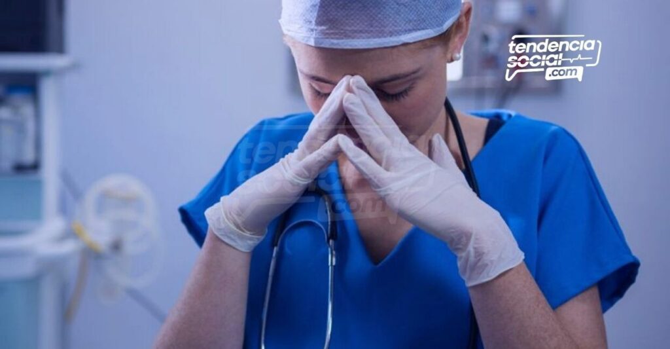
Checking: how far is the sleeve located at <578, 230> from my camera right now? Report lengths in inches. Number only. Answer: 41.3
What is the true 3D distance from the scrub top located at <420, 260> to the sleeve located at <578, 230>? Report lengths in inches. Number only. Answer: 6.1
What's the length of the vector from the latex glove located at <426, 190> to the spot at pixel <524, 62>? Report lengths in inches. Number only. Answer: 5.9
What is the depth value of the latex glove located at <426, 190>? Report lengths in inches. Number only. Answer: 38.8
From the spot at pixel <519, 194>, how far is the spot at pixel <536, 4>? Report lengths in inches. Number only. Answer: 7.7
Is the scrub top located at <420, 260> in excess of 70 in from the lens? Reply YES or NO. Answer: NO
